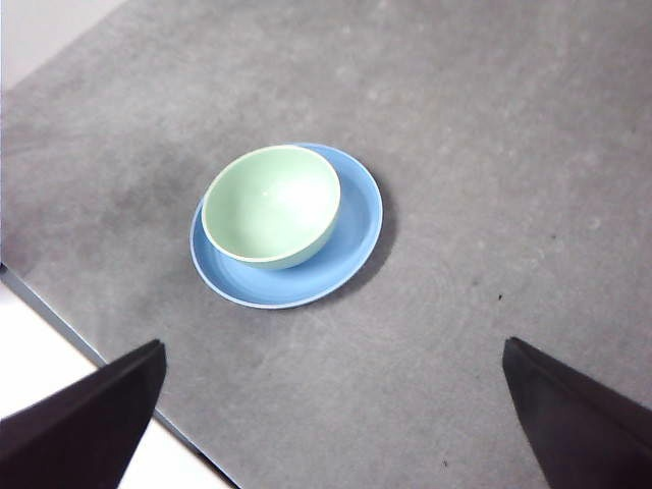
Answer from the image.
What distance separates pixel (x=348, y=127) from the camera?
21.5 inches.
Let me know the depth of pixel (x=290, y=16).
26.7 inches.
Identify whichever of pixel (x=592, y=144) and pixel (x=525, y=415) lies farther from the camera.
Pixel (x=592, y=144).
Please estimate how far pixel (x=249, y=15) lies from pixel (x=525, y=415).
28.5 inches.
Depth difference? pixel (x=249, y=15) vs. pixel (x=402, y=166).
7.7 inches.
